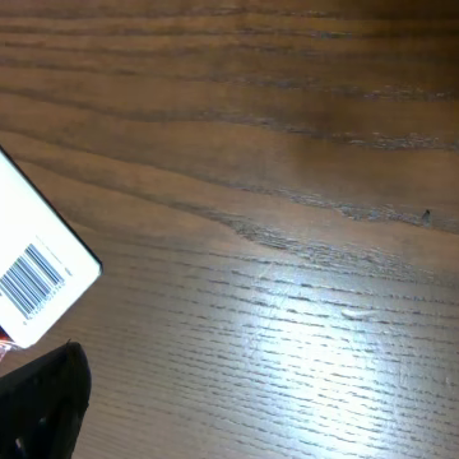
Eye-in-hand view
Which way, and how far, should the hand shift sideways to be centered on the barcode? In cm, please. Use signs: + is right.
-12.5

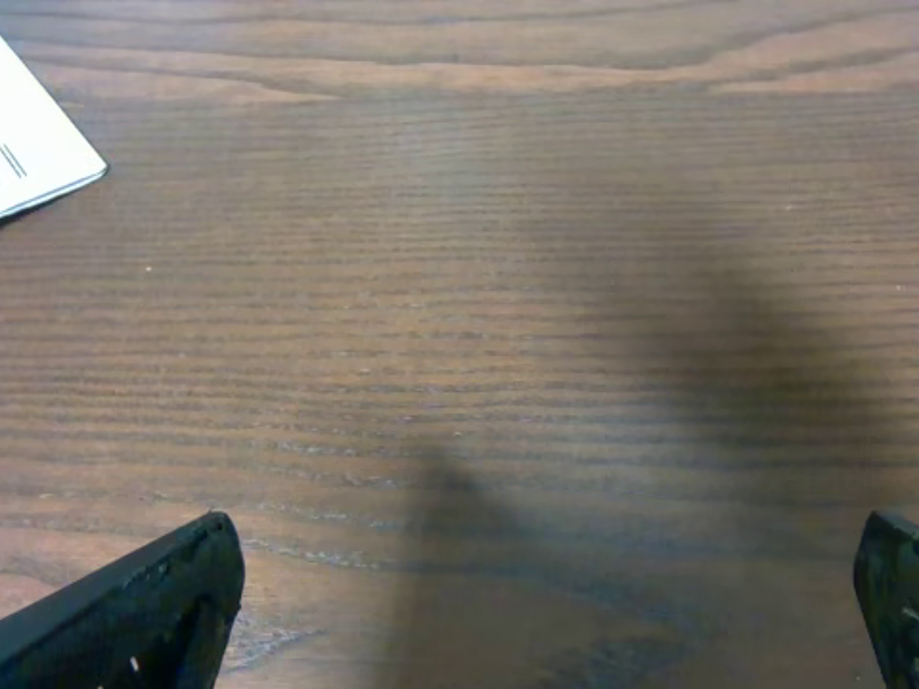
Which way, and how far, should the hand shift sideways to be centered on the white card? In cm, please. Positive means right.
-18.7

